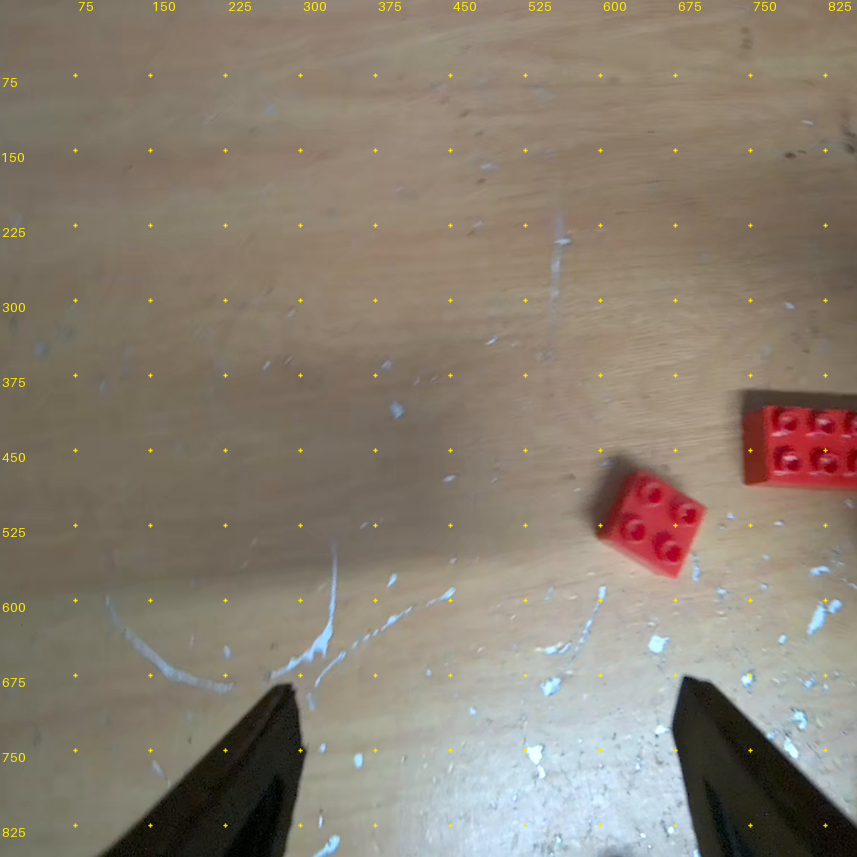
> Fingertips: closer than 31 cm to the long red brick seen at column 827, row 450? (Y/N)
Y.
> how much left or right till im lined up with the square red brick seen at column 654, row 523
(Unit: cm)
7.2 to the right
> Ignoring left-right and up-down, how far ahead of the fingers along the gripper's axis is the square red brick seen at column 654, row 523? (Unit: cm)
9.9
